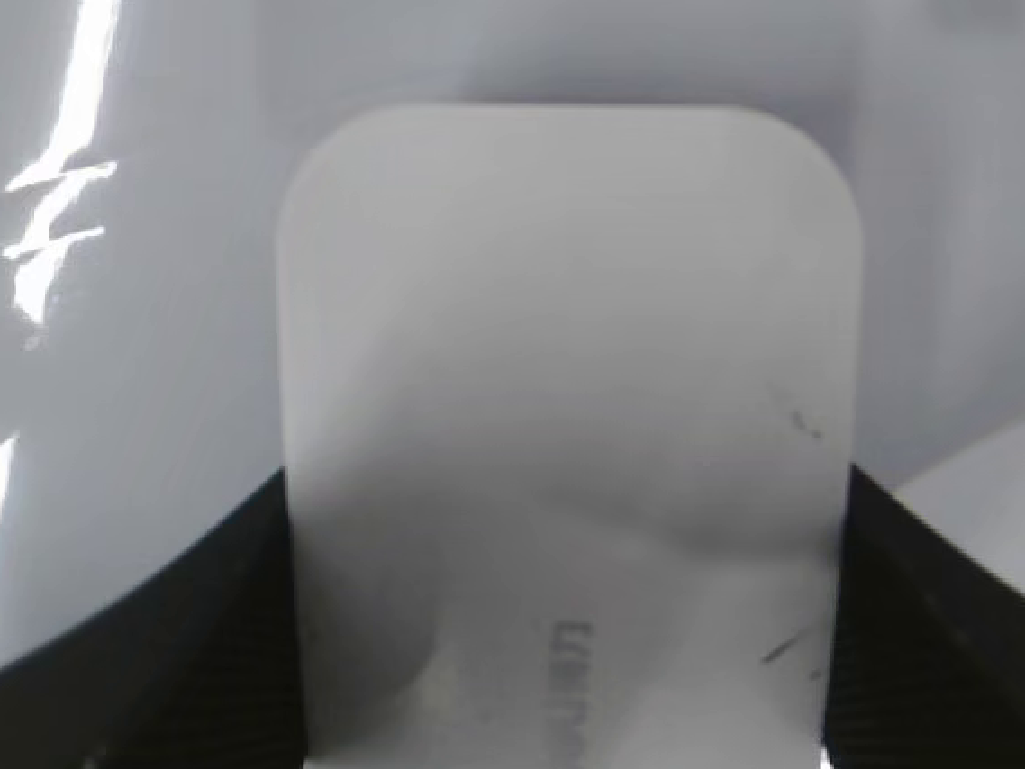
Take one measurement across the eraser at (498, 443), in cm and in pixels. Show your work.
Physical span ≈ 6.1 cm
Edge pixels: (283, 443), (852, 443)
Span in pixels = 852 - 283 = 569 px
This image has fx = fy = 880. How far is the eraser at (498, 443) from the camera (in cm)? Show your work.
Depth = focal length * physical span / span in pixels = 880 * 6.1 / 569 = 9.4 cm
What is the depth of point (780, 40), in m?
0.109
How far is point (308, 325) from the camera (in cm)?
9.2
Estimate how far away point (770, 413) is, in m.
0.094
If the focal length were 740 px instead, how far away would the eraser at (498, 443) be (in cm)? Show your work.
Depth = focal length * physical span / span in pixels = 740 * 6.1 / 569 = 7.9 cm
